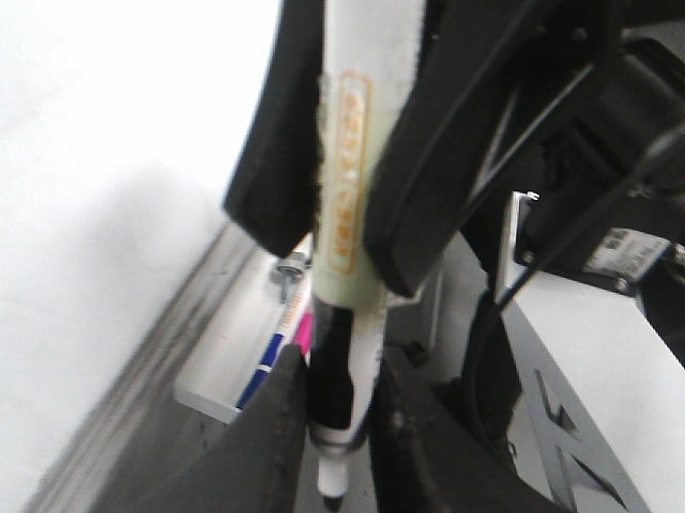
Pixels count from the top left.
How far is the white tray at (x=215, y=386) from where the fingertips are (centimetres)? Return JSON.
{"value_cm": 29.1}
